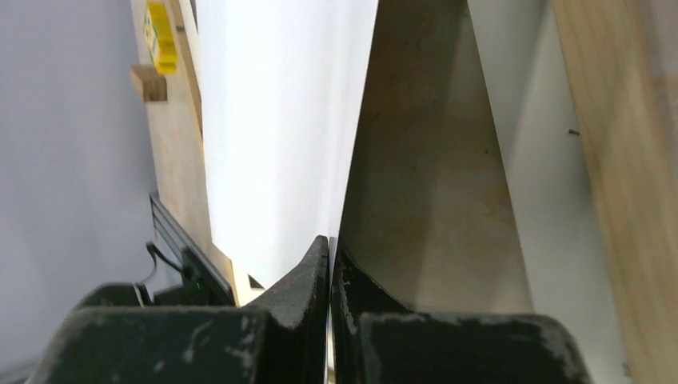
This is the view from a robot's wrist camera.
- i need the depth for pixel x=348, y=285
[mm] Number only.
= 90
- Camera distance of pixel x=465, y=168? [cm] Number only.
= 14.1
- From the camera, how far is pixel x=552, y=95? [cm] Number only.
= 11.1
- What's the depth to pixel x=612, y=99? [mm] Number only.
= 90
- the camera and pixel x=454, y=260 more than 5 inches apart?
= Yes
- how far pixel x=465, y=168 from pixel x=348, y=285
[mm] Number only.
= 79
